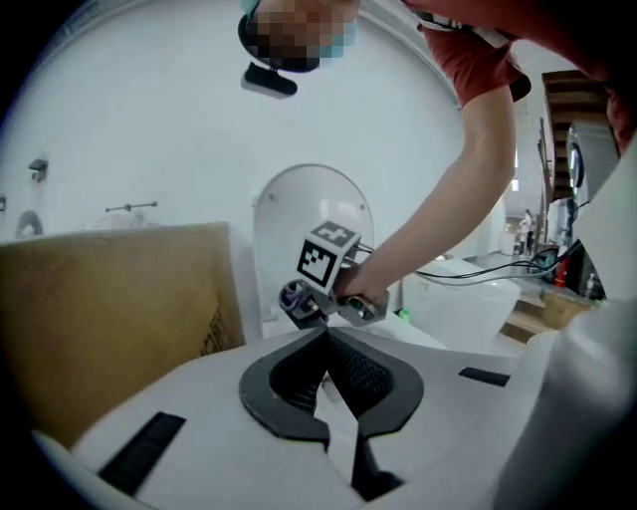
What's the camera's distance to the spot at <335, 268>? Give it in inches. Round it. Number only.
7

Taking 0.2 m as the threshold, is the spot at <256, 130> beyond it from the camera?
Yes

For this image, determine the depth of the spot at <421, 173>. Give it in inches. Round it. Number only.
37

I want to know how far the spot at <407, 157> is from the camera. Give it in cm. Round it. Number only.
84

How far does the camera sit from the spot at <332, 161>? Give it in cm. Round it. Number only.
62

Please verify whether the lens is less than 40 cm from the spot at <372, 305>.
Yes

